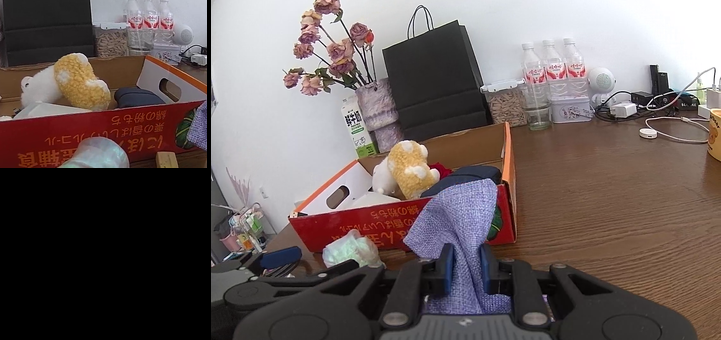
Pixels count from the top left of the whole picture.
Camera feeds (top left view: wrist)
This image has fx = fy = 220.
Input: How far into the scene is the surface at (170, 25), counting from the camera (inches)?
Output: 28.9 inches
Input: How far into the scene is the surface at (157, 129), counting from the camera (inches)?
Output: 8.6 inches
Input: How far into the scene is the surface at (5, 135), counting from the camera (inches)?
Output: 6.9 inches
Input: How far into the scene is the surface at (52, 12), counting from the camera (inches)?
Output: 22.9 inches
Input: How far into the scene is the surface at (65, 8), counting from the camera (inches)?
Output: 23.1 inches
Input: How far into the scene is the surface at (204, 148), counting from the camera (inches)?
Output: 6.8 inches
